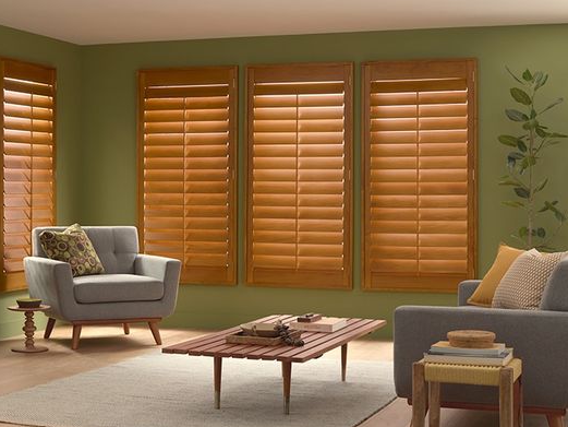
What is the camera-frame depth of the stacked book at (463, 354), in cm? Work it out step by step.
Edges: (424, 353), (513, 357)
True size parallel to the image plane ≈ 35.5 cm
Size in pixels = √((513 - 424)² + (357 - 353)²) = 89 px
Focal length ≈ 1050 px
Distance = focal length · true size / size in pixels = 1050 · 35.5 / 89 = 418.8 cm
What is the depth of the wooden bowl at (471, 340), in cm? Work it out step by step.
Edges: (446, 338), (495, 338)
True size parallel to the image plane ≈ 19.7 cm
Size in pixels = 495 - 446 = 49 px
Distance = focal length · true size / size in pixels = 1050 · 19.7 / 49 = 422.1 cm
